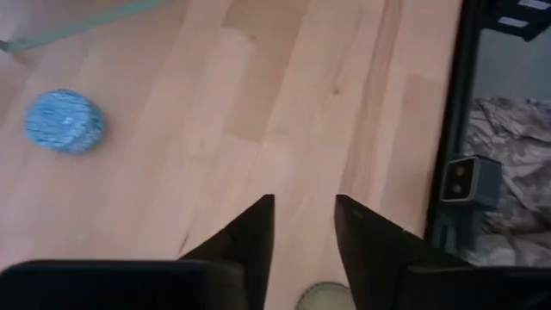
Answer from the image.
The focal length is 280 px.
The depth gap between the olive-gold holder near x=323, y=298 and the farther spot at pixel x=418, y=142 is 4.5 cm.
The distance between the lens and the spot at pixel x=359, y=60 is 33.6 cm.
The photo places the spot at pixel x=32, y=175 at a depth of 29.4 cm.
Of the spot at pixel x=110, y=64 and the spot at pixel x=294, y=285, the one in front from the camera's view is the spot at pixel x=294, y=285.
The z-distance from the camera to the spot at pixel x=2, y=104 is 31.1 cm.
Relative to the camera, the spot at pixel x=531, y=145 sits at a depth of 30.8 cm.
